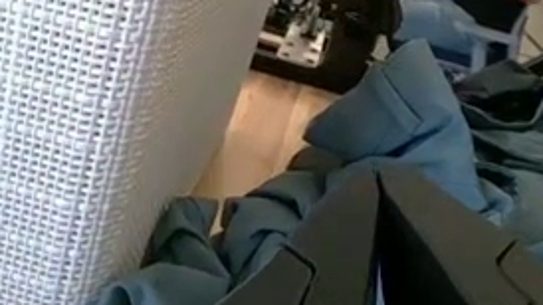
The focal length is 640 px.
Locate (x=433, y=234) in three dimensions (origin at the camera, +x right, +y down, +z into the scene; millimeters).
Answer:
(19, 10, 77)

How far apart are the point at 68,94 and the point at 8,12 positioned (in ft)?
0.105

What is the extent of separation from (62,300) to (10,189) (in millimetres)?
50

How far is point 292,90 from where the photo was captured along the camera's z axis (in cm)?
70.4

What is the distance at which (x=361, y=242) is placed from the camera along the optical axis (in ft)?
0.252

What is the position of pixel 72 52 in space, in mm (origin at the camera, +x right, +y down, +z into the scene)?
(-64, -33, 210)

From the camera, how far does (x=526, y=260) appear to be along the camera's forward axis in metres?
0.070

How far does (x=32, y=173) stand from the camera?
0.236 meters

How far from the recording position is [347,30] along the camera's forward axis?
0.731m

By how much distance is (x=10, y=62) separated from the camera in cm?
21.5

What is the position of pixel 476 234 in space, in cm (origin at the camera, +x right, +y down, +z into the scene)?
(2.4, 1.0, 7.7)

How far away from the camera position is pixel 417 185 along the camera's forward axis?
0.095 m

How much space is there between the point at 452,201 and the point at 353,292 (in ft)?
0.099

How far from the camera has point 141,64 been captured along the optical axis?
0.210m

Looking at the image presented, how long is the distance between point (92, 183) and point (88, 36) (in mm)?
55

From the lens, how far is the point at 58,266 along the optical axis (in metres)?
0.253
